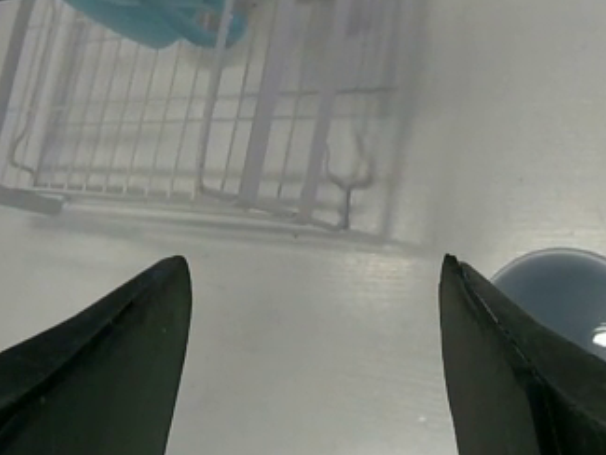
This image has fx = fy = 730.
the light blue handled mug near (159,8) from gripper fingertips	40.3 centimetres
